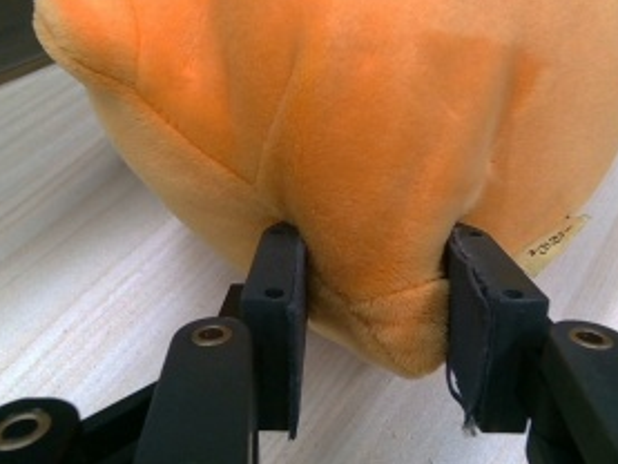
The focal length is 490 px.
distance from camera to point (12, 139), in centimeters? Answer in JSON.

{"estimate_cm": 18.3}

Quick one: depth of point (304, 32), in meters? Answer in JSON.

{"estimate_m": 0.085}

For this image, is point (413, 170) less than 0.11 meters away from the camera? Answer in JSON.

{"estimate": true}

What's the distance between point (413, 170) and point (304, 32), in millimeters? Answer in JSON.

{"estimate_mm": 31}

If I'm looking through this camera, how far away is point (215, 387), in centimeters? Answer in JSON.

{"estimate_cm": 6.2}

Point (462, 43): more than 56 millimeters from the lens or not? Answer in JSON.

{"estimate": true}

